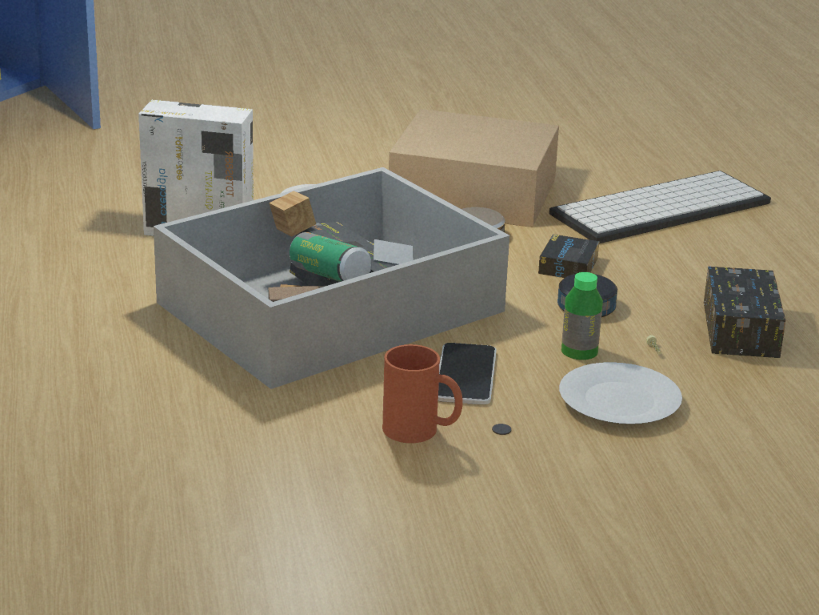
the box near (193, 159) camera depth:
253 centimeters
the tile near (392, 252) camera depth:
237 centimeters
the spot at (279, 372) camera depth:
219 centimeters
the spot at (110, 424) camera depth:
210 centimeters
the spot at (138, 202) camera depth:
272 centimeters
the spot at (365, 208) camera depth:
257 centimeters
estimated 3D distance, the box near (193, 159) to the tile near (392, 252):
37 centimeters
